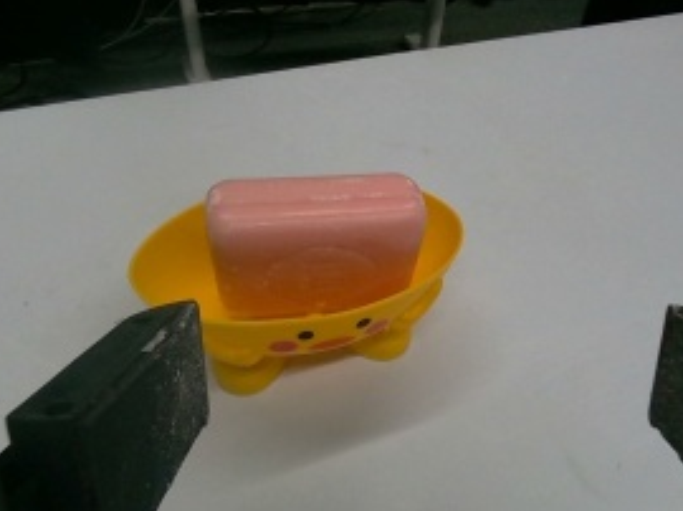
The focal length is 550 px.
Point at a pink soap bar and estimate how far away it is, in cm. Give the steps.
Position in the image: (317, 236)
Opposite edges: (210, 250), (420, 242)
Size in pixels = sqrt((420 - 210)**2 + (250 - 242)**2) = 210 px
Actual size ~ 7.4 cm
Distance = focal length * actual size / size in pixels = 550 * 7.4 / 210 = 19.4 cm
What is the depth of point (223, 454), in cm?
21.1
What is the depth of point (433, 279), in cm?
20.4
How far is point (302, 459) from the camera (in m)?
0.213
